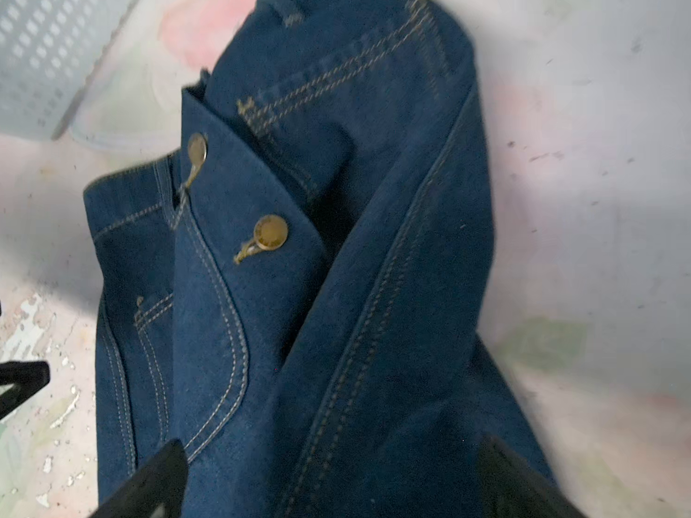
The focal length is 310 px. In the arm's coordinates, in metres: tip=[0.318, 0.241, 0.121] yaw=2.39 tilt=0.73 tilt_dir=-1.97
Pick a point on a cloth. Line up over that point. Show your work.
Cloth: pixel (311, 363)
Spot straight below the gripper: (345, 426)
Error right in the image ≈ -0.013 m
Error up in the image ≈ 0.023 m
Image right, in the arm's axes = (cos(yaw), sin(yaw)) = (cos(2.39), sin(2.39)) = (-0.731, 0.683)
Image up, in the arm's axes = (-sin(yaw), cos(yaw)) = (-0.683, -0.731)
Move = error right × image right + error up × image up = -0.013 × (-0.731, 0.683) + 0.023 × (-0.683, -0.731) = (-0.006, -0.026) m
New position = tip + move = (0.318, 0.241) + (-0.006, -0.026) = (0.312, 0.215) m
Distance to move = √((-0.006)² + (-0.026)²) = 0.027 m
Lined up to begin with (within 0.02 m)? 0.027 ≥ 0.02, so no
